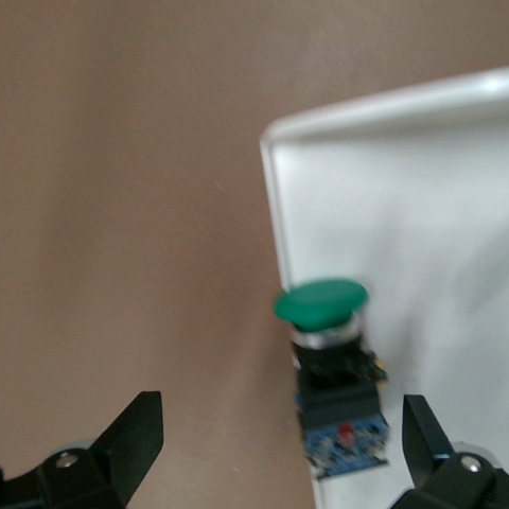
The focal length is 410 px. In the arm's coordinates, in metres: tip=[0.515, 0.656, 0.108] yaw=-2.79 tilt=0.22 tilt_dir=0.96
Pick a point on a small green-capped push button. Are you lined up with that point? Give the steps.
Small green-capped push button: pixel (321, 304)
Where the gripper would land: (305, 358)
Gap right in the picture ≈ 0.008 m
Gap up in the picture ≈ 0.028 m
Picture right, in the arm's axes = (cos(yaw), sin(yaw)) = (cos(-2.79), sin(-2.79)) = (-0.939, -0.344)
Picture up, in the arm's axes = (-sin(yaw), cos(yaw)) = (0.344, -0.939)
Move = gap right × picture right + gap up × picture up = 0.008 × (-0.939, -0.344) + 0.028 × (0.344, -0.939) = (0.002, -0.029) m
Target = tip + move = (0.515, 0.656) + (0.002, -0.029) = (0.517, 0.627) m
Length of the move = √(0.002² + (-0.029)²) = 0.029 m
Lined up (within 0.02 m)? 0.029 ≥ 0.02, so no
